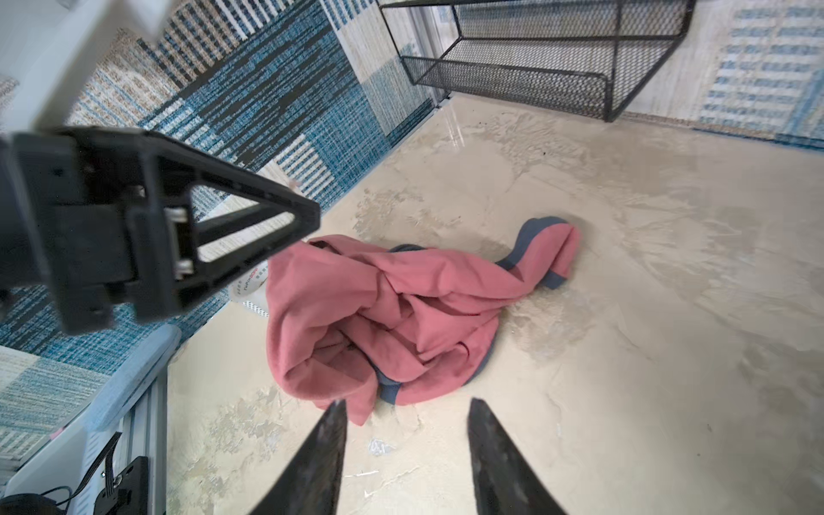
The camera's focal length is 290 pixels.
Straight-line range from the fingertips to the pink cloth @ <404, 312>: 19.0 cm.
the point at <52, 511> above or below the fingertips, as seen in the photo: Below.
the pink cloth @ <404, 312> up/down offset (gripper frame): Down by 8.8 cm.
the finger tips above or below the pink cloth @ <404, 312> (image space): Below.
